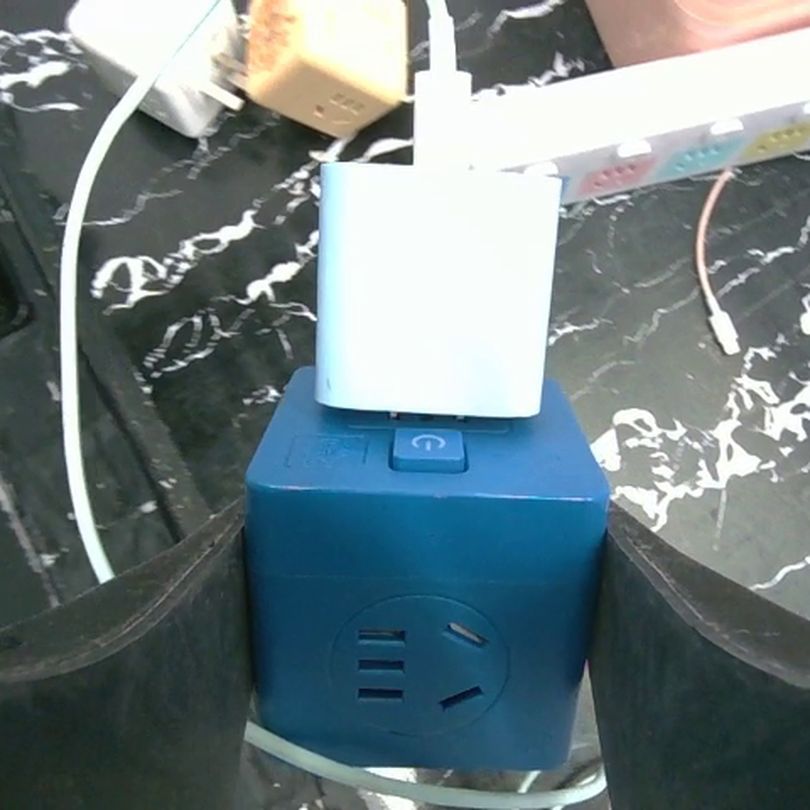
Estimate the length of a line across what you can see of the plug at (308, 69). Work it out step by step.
Real size ≈ 7.5 cm
Opposite edges: (247, 69), (407, 69)
Apparent size = 407 − 247 = 160 px
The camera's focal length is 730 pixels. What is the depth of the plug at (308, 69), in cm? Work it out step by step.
Depth = focal length × real size ÷ apparent size = 730 × 7.5 ÷ 160 = 34.2 cm
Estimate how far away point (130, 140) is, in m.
0.387
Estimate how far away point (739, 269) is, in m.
0.380
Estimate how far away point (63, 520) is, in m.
0.359
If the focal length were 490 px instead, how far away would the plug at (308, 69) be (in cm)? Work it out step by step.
Depth = focal length × real size ÷ apparent size = 490 × 7.5 ÷ 160 = 23.0 cm
